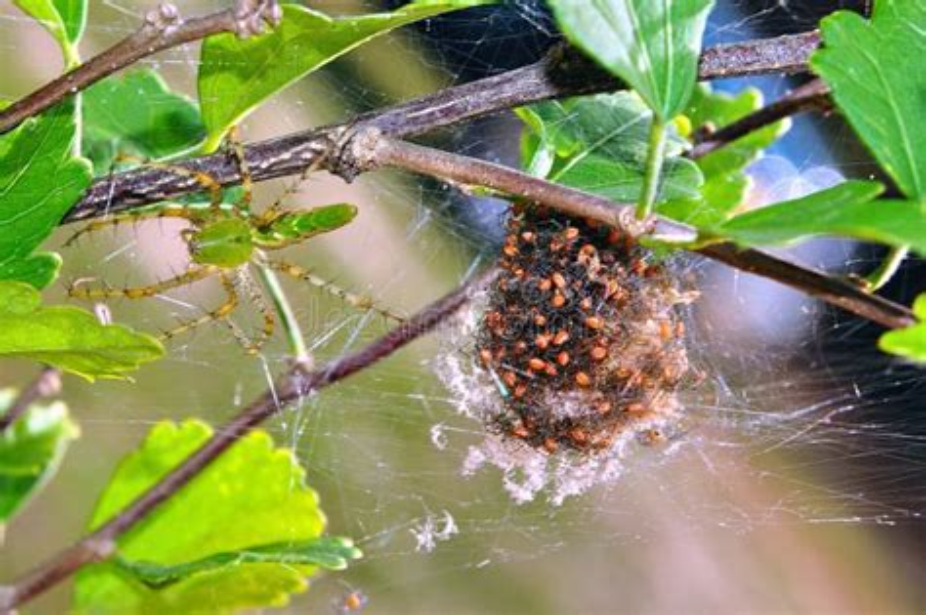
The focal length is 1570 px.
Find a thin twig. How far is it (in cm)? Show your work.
Location: (428, 114)
Endpoints: (65, 219), (815, 32)
Size in the image = sqrt((815 - 65)^2 + (219 - 32)^2) = 773 px
Actual size: about 11.4 cm
Distance from the camera = focal length * actual size / size in the image = 1570 * 11.4 / 773 = 23.2 cm
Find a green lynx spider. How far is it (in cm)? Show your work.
Location: (231, 248)
Endpoints: (71, 241), (399, 319)
Size in the image = sqrt((399 - 71)^2 + (319 - 241)^2) = 337 px
Actual size: about 5.4 cm
Distance from the camera = focal length * actual size / size in the image = 1570 * 5.4 / 337 = 25.2 cm
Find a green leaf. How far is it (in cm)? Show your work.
Location: (251, 555)
Endpoints: (124, 571), (358, 549)
Size in the image = sqrt((358 - 124)^2 + (571 - 549)^2) = 235 px
Actual size: about 3.9 cm
Distance from the camera = focal length * actual size / size in the image = 1570 * 3.9 / 235 = 26.1 cm
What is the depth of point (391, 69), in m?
0.328
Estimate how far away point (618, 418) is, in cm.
26.5
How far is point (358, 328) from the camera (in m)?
0.313
